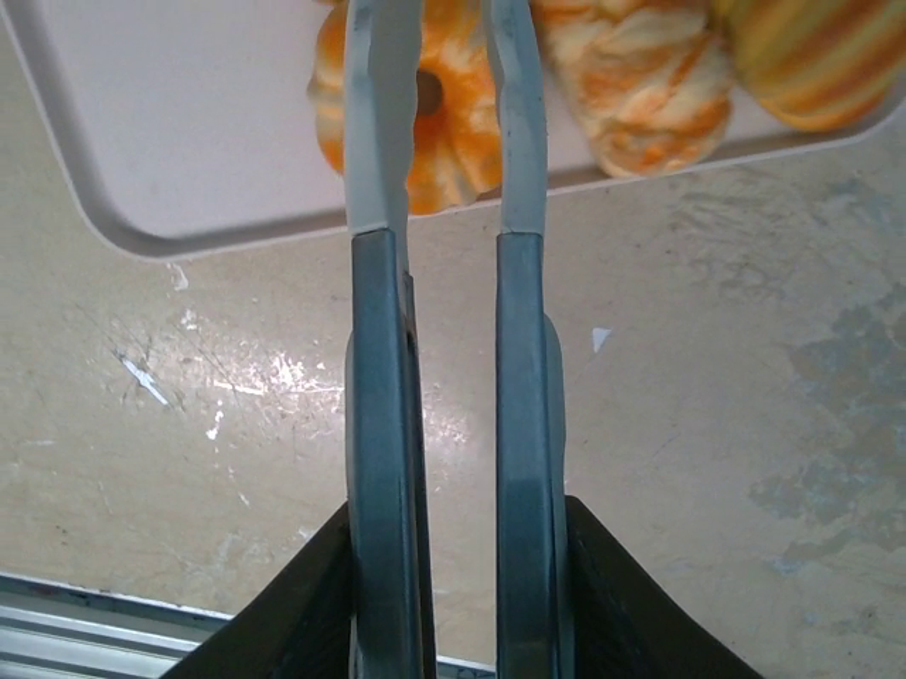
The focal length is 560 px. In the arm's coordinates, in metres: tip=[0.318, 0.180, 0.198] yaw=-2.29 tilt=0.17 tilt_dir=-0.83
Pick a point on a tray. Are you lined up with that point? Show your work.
Tray: at (177, 113)
Where the gripper would land: (455, 283)
Gap right in the image ≈ -0.125 m
Gap up in the image ≈ 0.082 m
Image right, in the arm's axes = (cos(yaw), sin(yaw)) = (cos(-2.29), sin(-2.29)) = (-0.659, -0.752)
Image up, in the arm's axes = (-sin(yaw), cos(yaw)) = (0.752, -0.659)
Move = gap right × image right + gap up × image up = -0.125 × (-0.659, -0.752) + 0.082 × (0.752, -0.659) = (0.144, 0.040) m
Target = tip + move = (0.318, 0.180) + (0.144, 0.040) = (0.462, 0.220) m
Distance to move = √(0.144² + 0.040²) = 0.149 m
Lined up (within 0.02 m)? 0.149 ≥ 0.02, so no
